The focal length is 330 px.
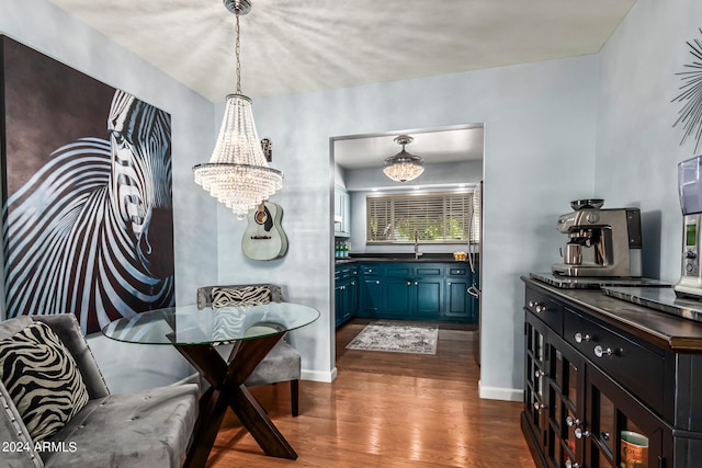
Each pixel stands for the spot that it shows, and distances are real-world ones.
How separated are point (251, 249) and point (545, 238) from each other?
2.38 m

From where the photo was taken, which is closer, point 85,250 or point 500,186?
point 85,250

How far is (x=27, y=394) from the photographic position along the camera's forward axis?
3.87ft

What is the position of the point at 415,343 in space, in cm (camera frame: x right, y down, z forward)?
(75, 128, 379)

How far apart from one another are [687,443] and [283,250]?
254 centimetres

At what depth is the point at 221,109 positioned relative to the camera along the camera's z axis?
3.05 m

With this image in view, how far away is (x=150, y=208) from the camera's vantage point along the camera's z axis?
235 centimetres

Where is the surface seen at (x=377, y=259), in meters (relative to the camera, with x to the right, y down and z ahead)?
(0.42, 0.40, 5.11)

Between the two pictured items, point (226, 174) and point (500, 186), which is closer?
point (226, 174)

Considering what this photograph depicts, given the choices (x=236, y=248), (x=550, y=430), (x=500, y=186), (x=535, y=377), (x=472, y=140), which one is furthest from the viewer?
(x=472, y=140)

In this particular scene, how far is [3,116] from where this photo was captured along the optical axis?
1.54 m

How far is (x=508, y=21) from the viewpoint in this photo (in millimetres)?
1921

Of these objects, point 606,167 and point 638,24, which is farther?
point 606,167

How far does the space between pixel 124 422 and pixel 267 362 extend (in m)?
0.91

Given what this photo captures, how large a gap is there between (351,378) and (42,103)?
9.10ft

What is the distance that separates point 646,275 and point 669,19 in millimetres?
1212

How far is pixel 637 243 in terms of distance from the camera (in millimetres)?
1562

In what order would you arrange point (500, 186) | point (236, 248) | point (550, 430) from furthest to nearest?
point (236, 248) > point (500, 186) > point (550, 430)

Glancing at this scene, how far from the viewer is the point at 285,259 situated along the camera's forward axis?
2.91 meters

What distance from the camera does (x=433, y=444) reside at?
74.7 inches

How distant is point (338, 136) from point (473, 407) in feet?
7.73

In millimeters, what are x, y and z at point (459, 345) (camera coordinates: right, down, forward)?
(1242, 1286, 3736)

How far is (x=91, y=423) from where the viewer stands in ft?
4.24
